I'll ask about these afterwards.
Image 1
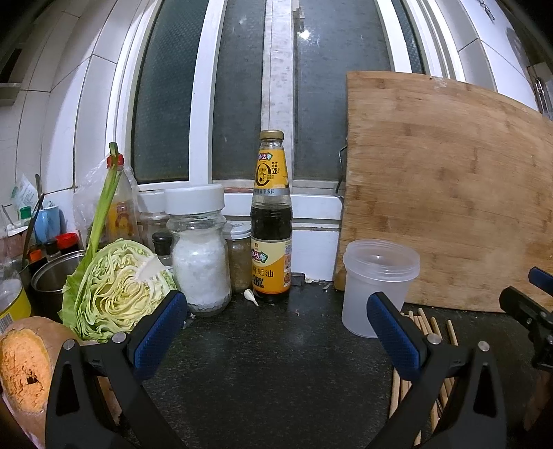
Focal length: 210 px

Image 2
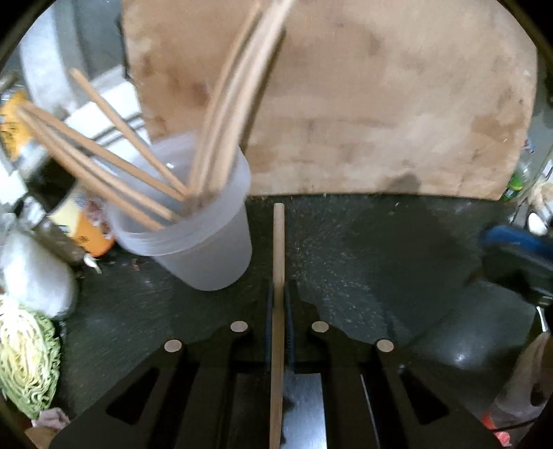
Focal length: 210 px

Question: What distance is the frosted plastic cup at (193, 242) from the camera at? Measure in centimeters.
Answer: 10.0

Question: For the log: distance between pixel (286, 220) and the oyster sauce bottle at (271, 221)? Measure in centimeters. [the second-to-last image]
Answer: 2.1

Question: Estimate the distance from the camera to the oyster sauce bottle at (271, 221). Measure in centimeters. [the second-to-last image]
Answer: 27.4

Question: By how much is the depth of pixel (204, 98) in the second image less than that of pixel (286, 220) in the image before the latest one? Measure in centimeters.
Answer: 13.2

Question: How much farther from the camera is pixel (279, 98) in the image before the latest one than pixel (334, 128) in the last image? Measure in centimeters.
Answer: 14.9

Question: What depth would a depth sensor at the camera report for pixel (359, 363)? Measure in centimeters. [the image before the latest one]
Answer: 18.4

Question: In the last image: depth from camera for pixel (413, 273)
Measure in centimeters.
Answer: 17.5

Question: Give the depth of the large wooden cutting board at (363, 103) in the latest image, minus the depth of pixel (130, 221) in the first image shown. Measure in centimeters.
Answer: -16.8

